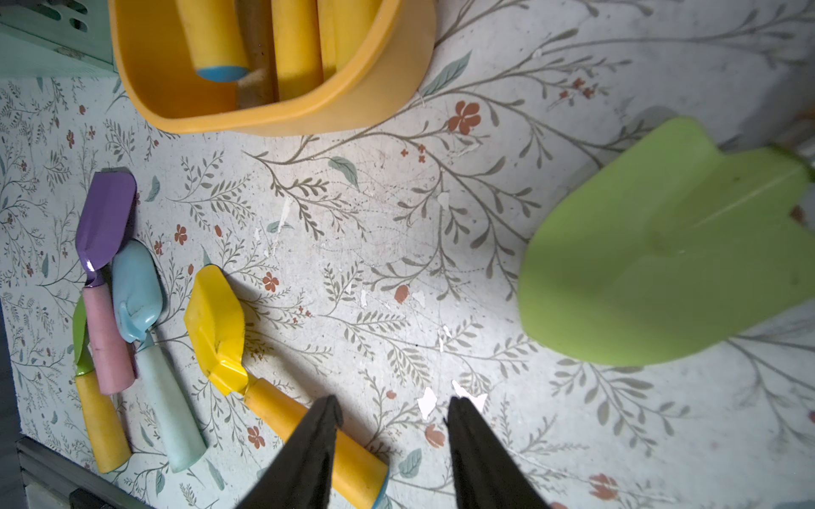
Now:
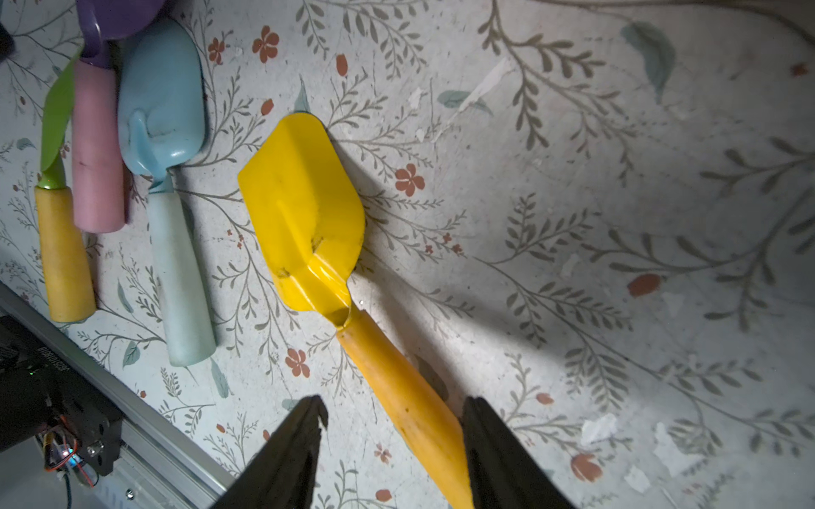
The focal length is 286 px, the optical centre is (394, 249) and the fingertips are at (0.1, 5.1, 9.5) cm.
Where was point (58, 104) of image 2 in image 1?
[78, 317]
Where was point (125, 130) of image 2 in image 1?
[118, 317]
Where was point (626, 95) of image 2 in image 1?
[344, 193]
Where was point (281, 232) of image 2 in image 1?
[204, 347]
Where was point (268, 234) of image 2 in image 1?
[199, 351]
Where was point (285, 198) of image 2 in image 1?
[202, 324]
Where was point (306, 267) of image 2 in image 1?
[220, 364]
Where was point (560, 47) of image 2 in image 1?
[307, 182]
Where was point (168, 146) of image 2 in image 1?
[142, 317]
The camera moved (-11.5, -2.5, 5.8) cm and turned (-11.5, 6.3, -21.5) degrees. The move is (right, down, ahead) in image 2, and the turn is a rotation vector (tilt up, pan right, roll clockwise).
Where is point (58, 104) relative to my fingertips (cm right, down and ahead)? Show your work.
Same point in image 1: (78, 317)
Lens distortion: small
Without the rotation = (78, 317) rotated by (11.5, -6.3, 21.5) degrees = (0, 120)
Shift in x = 0 - 58 = -58 px
Pixels from centre = 0 - 394 = -394 px
Depth = (focal length × move right - pixels from centre × move ahead) / shift = (286 × (-11.5) - (-394) × 5.8) / (-58) = (-3289 - (-2285.2)) / (-58) = -1003.8 / (-58) = 17.3 cm
Right of the camera ≈ -20.4 cm
Down from the camera ≈ -8.2 cm
From the fingertips = (right, down, depth) - fingertips = (-20.4, -8.2, 17.3) - (0.1, 5.1, 9.5) = (-20.5, -13.3, 7.8) cm
Would the fingertips close on that exact spot? no
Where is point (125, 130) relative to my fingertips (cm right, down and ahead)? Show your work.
Same point in image 1: (118, 317)
Lens distortion: small
Without the rotation = (118, 317) rotated by (11.5, -6.3, 21.5) degrees = (51, 139)
Shift in x = 51 - 125 = -74 px
Pixels from centre = 51 - 394 = -343 px
Depth = (focal length × move right - pixels from centre × move ahead) / shift = (286 × (-11.5) - (-343) × 5.8) / (-74) = (-3289 - (-1989.4)) / (-74) = -1299.6 / (-74) = 17.6 cm
Right of the camera ≈ -16.6 cm
Down from the camera ≈ -6.8 cm
From the fingertips = (right, down, depth) - fingertips = (-16.6, -6.8, 17.6) - (0.1, 5.1, 9.5) = (-16.7, -11.9, 8.1) cm
Would the fingertips close on that exact spot? no
